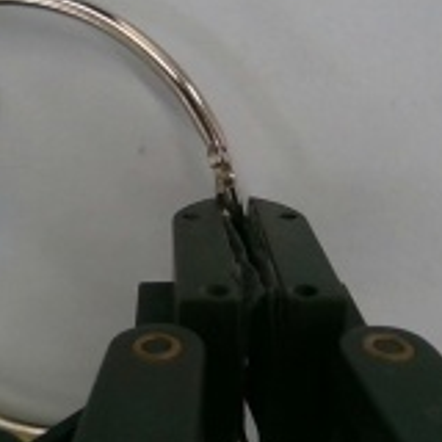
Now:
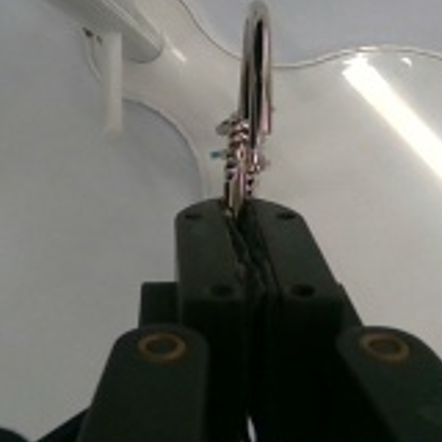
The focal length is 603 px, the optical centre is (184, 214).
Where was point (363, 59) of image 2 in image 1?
out of view
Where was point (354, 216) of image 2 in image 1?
out of view
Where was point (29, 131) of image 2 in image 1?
out of view
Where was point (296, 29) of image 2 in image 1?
out of view
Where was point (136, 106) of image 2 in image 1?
out of view
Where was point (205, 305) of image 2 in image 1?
on the gripper
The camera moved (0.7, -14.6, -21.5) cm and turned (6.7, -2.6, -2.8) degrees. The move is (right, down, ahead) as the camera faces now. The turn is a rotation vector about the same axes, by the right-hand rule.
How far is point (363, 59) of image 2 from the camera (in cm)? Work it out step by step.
Match in image 1: out of view, so can't triangulate
Depth by eye ~ 29.2 cm
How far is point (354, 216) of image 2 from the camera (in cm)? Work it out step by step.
Match in image 1: out of view, so can't triangulate
Depth by eye ~ 30.0 cm
